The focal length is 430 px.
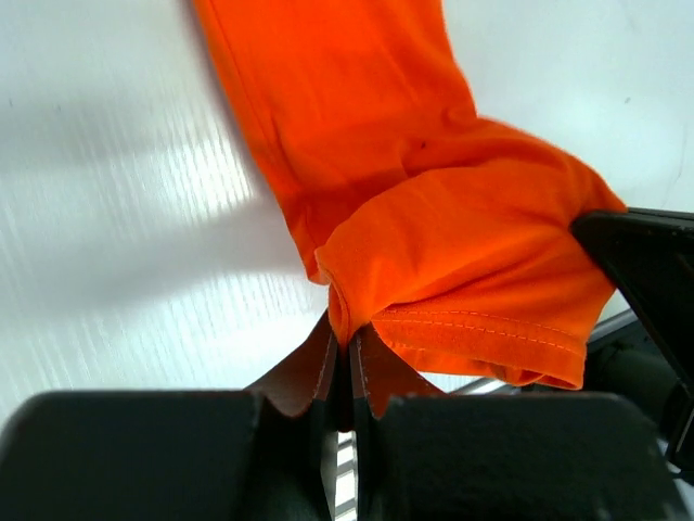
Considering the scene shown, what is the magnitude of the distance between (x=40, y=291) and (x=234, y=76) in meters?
0.12

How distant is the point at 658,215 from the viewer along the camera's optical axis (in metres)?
0.16

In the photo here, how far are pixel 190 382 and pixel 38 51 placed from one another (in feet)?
0.52

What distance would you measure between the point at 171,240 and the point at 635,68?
37.3 centimetres

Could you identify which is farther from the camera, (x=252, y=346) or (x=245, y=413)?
(x=252, y=346)

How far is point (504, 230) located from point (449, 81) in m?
0.11

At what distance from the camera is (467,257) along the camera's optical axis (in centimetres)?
15.0

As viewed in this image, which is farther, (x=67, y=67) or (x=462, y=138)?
(x=462, y=138)

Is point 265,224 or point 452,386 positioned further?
point 452,386

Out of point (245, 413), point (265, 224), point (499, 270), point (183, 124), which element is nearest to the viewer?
point (245, 413)

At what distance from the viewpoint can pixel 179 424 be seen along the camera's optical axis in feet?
0.11

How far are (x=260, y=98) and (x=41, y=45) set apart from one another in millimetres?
85

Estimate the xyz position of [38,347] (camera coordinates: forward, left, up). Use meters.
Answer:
(0.189, 0.132, -0.036)

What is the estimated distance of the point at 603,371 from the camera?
0.35m

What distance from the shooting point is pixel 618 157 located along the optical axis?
0.35 m

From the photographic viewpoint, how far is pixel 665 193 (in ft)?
1.27

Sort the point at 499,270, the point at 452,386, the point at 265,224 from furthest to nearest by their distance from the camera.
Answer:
1. the point at 452,386
2. the point at 265,224
3. the point at 499,270

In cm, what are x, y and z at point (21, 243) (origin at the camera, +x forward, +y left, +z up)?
(17.8, 13.2, 1.0)

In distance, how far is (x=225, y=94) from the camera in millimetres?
200

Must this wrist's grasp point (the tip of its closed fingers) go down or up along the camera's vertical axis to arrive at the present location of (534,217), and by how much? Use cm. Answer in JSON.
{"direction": "up", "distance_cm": 3.6}

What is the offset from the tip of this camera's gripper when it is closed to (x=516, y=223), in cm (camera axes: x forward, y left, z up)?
(1.0, -6.8, 3.4)

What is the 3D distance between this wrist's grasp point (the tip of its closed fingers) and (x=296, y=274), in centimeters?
8.9

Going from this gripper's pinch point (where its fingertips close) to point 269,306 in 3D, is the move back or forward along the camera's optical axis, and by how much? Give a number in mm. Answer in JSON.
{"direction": "forward", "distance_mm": 82}

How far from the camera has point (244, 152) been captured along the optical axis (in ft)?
0.69

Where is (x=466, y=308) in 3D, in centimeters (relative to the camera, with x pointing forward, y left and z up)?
(15.8, -4.7, -1.5)

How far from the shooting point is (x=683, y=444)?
29.3 centimetres

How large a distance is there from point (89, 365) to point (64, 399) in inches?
7.57
